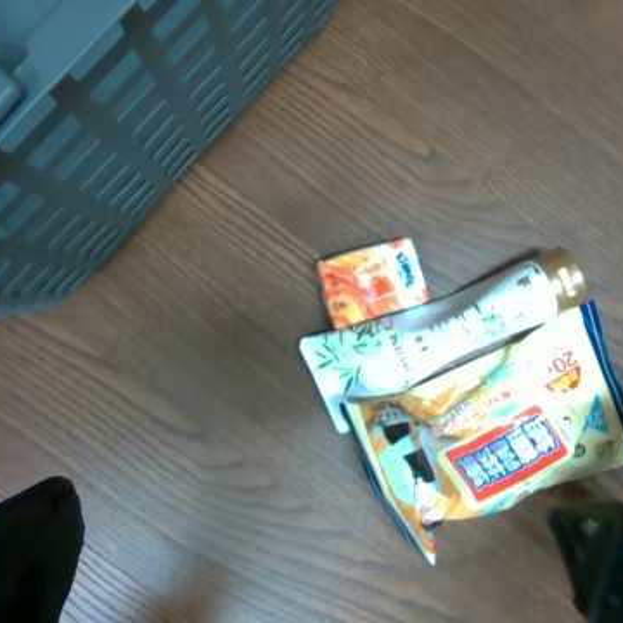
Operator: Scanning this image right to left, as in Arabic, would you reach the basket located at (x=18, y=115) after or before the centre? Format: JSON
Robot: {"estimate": "after"}
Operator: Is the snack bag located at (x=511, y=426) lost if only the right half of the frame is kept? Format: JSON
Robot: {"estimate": "no"}
